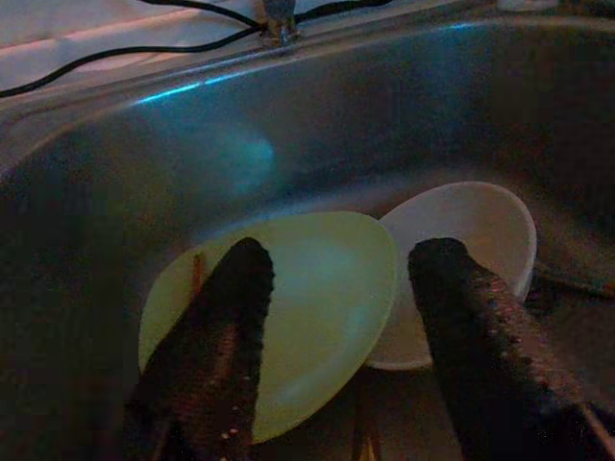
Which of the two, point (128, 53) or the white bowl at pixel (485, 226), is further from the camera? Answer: point (128, 53)
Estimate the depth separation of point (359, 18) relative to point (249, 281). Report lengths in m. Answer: 0.303
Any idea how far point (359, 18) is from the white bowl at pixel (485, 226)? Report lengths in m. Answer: 0.245
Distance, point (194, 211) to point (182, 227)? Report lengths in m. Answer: 0.019
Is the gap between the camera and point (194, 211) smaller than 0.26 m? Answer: Nope.
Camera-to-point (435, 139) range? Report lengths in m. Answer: 0.410
